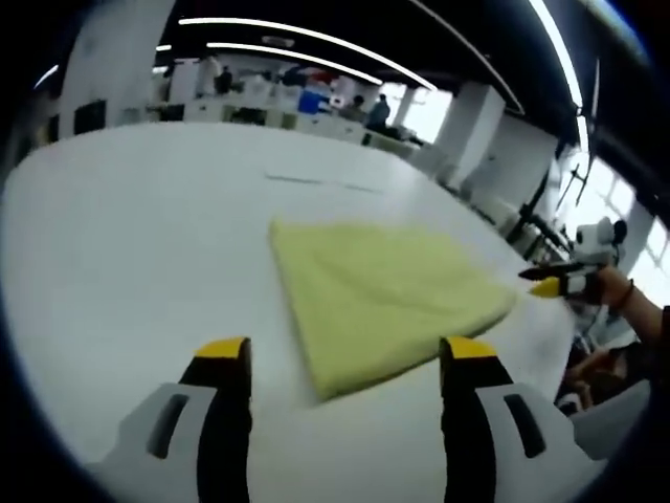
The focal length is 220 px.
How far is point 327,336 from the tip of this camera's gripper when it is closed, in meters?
0.06

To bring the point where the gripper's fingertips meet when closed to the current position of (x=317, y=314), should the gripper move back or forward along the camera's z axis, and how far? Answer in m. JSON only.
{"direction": "forward", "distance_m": 0.070}

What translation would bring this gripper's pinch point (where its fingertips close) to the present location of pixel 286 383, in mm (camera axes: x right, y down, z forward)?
(-39, 49, 11)

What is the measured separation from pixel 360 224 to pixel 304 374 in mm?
253

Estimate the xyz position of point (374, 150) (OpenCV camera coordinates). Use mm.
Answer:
(159, -498, 1082)

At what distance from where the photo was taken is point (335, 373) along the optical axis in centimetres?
15.3

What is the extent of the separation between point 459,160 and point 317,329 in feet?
14.84

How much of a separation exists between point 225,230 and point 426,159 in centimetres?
263.2

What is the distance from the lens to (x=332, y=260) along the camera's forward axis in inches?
10.15

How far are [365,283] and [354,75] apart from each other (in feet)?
22.58

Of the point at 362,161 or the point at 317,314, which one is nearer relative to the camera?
the point at 317,314

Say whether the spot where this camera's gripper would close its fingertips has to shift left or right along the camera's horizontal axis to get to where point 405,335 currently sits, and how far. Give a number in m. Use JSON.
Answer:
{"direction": "right", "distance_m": 0.064}

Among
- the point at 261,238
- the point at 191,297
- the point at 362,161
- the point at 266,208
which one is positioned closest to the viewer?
the point at 191,297

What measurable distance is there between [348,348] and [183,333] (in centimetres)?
13.8

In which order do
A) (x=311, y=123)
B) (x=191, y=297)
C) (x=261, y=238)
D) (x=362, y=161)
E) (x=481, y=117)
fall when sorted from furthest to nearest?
(x=481, y=117) > (x=311, y=123) > (x=362, y=161) > (x=261, y=238) > (x=191, y=297)

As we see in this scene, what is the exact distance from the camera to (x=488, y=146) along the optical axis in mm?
3590

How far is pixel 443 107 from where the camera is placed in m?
4.15

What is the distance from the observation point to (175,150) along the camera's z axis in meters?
0.40

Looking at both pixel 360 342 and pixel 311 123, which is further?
pixel 311 123

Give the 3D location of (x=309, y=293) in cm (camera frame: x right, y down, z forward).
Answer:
(-3.3, 4.6, 21.0)

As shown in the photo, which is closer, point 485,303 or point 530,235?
point 485,303

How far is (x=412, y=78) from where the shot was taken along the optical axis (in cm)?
434.3

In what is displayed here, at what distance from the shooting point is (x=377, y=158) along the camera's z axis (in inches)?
35.23

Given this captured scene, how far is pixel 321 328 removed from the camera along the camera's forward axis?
18.4 cm

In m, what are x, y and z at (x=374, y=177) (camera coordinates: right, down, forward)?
(0.088, -0.198, 0.622)

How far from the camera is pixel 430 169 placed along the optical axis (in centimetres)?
247.3

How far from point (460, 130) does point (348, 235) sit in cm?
464.2
